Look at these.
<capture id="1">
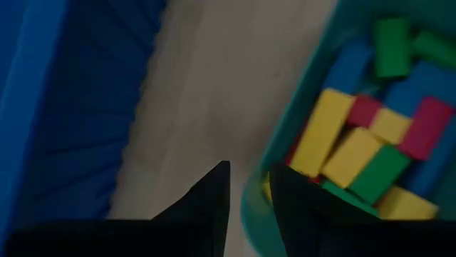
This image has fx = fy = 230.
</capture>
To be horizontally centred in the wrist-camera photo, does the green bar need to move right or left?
left
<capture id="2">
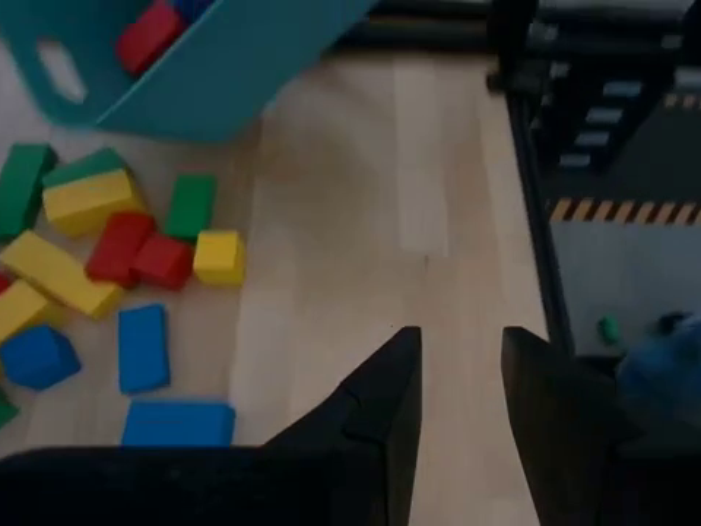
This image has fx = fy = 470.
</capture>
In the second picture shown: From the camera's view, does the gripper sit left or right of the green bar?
right
